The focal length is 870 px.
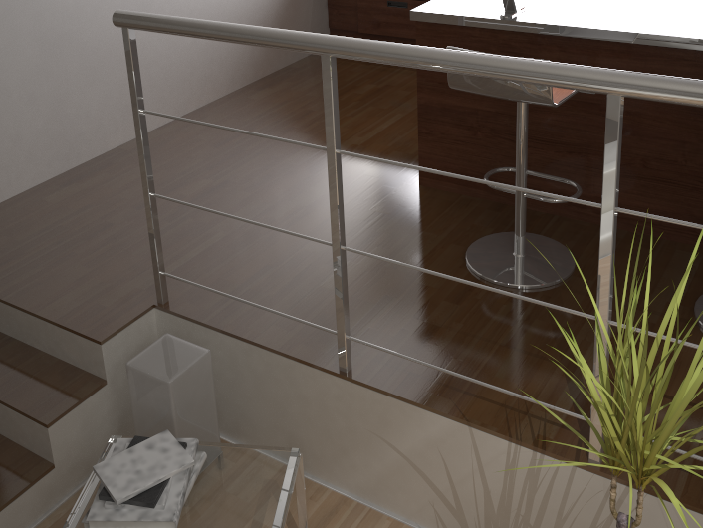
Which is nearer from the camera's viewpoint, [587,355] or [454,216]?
[587,355]

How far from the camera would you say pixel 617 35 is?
3.07 meters

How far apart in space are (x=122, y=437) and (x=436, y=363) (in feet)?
3.10

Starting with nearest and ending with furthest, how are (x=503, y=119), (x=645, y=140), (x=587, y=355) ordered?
(x=587, y=355) → (x=645, y=140) → (x=503, y=119)

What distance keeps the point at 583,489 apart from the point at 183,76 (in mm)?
3119

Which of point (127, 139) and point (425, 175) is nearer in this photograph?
point (425, 175)

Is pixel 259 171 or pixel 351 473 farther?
pixel 259 171

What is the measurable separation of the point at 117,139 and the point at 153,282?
4.63ft

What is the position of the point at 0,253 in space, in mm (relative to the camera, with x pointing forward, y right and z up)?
(3468, -1395, 37)

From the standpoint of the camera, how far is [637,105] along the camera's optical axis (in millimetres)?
3181

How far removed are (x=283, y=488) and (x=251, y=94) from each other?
3.04 m

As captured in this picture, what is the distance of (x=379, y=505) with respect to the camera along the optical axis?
2.92 metres

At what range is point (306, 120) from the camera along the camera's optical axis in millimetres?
4616

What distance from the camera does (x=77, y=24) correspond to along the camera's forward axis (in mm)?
3942

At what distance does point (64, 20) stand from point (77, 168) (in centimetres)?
73

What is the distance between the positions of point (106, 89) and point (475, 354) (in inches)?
94.5

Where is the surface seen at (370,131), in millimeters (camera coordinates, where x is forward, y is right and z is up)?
(4440, 102, 673)

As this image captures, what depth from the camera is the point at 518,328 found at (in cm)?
292

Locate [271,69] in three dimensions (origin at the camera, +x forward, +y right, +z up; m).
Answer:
(5.34, -0.50, 1.20)

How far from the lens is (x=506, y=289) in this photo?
3122 mm

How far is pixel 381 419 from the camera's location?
8.99 feet

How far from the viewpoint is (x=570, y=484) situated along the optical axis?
8.07 ft

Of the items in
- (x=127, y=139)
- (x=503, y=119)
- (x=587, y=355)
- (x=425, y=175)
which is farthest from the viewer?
(x=127, y=139)
